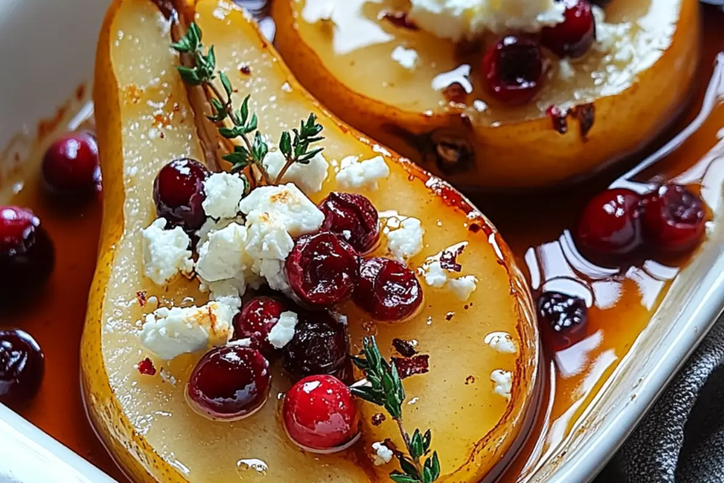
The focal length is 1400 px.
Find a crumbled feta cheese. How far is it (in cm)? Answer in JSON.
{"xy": [186, 329], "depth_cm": 23.0}
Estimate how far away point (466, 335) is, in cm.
24.7
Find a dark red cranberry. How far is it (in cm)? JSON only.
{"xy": [229, 382], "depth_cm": 23.0}
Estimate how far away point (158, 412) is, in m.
0.238
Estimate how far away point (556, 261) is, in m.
0.283
